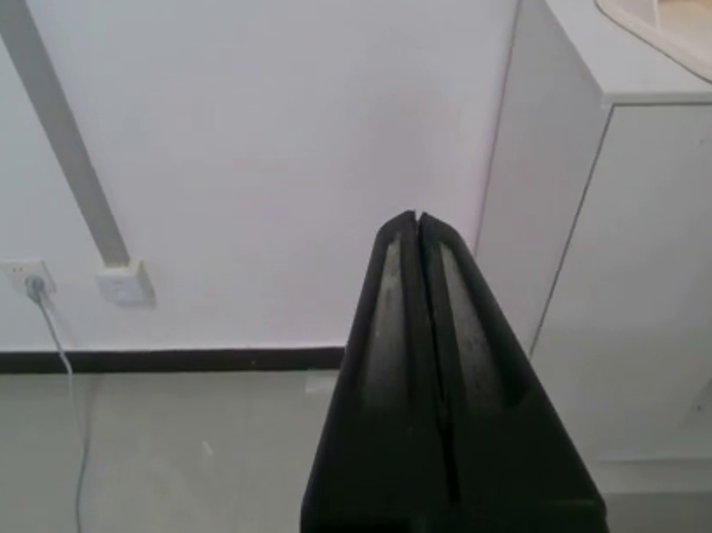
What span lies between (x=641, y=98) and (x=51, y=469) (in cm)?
92.8

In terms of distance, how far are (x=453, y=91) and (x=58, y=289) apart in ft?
2.046

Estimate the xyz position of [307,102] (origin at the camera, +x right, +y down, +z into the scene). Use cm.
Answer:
(-5.5, -18.4, 63.4)

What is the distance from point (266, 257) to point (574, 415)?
1.471ft

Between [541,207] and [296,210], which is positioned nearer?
[541,207]

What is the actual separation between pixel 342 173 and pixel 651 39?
1.249 feet

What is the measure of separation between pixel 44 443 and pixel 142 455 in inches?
6.26

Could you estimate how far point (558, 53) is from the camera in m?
0.448

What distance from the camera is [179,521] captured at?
830 mm

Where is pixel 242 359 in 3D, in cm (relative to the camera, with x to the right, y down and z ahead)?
(-18.8, 15.3, 94.6)

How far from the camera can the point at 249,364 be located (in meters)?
0.958

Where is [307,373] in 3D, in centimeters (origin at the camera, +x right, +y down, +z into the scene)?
(-8.3, 18.1, 97.0)

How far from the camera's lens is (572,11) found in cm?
46.1

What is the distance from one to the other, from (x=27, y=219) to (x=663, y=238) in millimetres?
737

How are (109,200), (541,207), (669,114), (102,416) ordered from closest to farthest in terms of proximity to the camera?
(669,114) → (541,207) → (109,200) → (102,416)

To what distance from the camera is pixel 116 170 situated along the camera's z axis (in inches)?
27.25

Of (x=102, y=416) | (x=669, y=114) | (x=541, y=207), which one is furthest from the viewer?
(x=102, y=416)

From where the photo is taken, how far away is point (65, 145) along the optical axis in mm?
654

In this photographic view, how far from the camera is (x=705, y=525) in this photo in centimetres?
83.6

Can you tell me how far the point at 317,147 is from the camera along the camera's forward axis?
2.219 feet

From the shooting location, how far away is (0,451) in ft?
2.929

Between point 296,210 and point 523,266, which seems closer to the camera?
point 523,266

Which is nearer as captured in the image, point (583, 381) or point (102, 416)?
point (583, 381)
